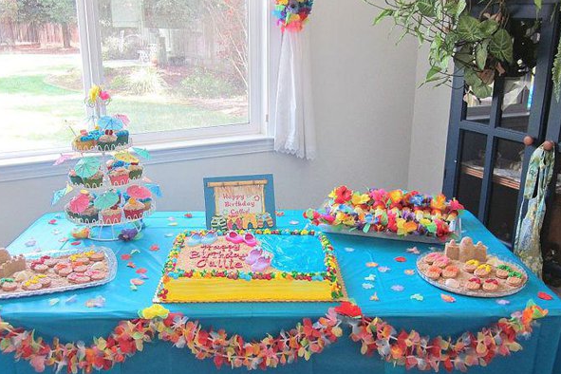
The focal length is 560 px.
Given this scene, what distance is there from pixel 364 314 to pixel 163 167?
1.39m

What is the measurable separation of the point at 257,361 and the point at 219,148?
1.36m

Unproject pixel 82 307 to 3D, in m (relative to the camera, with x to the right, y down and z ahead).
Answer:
(-0.53, 0.32, 1.48)

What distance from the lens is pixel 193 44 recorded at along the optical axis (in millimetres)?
2583

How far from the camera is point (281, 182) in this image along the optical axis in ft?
9.38

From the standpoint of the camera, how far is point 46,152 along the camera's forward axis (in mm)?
2388

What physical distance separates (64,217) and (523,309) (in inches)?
62.9

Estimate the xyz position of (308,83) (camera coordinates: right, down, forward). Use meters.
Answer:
(0.13, -0.49, 2.65)

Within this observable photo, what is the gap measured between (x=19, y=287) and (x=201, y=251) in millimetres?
524

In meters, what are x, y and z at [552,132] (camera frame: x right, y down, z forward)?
(0.88, -0.18, 1.85)

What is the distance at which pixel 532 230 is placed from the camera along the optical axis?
1.92 m

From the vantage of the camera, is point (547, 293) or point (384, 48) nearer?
point (547, 293)

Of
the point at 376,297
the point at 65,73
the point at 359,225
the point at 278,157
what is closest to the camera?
the point at 376,297

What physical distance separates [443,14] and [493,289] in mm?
946

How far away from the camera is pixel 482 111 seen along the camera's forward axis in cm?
210

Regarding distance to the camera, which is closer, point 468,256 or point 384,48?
point 468,256

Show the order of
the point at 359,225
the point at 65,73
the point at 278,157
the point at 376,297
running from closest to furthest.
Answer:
the point at 376,297, the point at 359,225, the point at 65,73, the point at 278,157

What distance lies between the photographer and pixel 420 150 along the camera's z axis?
10.1ft

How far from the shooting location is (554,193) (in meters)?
1.90

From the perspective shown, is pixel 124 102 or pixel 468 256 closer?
pixel 468 256

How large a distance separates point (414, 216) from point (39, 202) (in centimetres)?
153

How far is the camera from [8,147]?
2.35 meters

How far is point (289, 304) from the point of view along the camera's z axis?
152 cm
